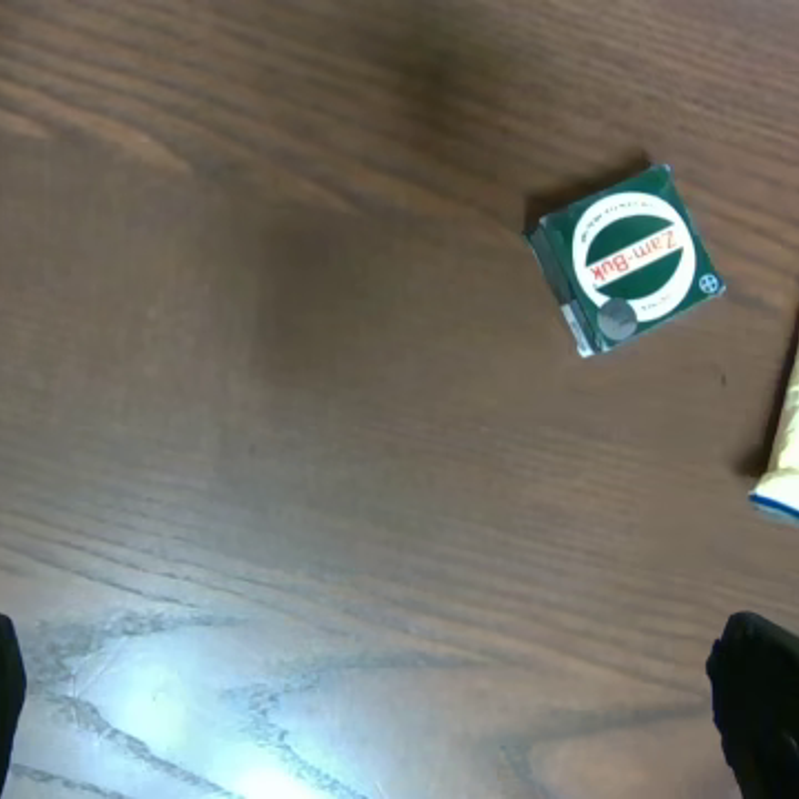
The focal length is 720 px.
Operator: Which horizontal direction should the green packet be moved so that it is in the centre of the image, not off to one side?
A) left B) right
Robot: A
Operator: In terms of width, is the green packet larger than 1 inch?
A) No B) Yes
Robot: B
